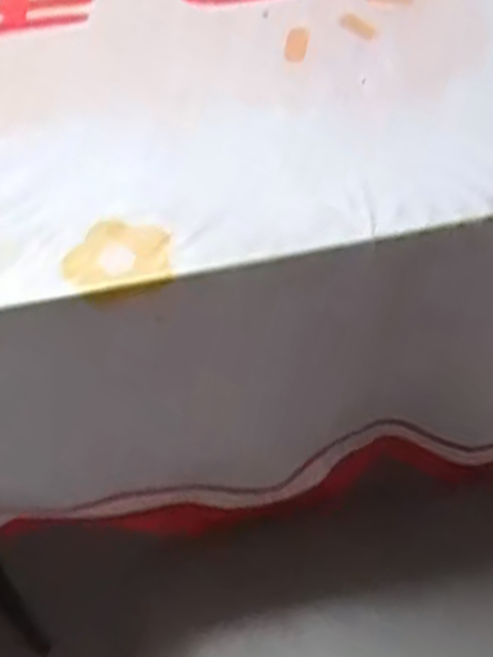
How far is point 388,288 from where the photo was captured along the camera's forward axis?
579 mm

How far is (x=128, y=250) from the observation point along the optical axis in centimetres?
53.1

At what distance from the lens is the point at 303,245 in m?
0.535

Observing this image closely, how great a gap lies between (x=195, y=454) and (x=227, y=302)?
0.489 feet

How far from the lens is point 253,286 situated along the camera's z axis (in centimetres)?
56.5

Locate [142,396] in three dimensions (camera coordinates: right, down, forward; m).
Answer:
(-0.071, 0.047, 0.639)

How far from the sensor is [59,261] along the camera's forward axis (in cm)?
52.9

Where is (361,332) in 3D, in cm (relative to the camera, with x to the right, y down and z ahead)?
(7.5, 0.3, 60.4)

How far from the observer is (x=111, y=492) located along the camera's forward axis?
69.6cm

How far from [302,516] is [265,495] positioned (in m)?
0.036

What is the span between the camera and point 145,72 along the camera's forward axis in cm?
64.0

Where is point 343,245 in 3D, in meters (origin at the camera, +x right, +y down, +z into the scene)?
(0.055, -0.047, 0.534)

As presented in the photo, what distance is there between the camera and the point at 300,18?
656 mm

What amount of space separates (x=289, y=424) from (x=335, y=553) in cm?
15.0

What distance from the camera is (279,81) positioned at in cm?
62.5
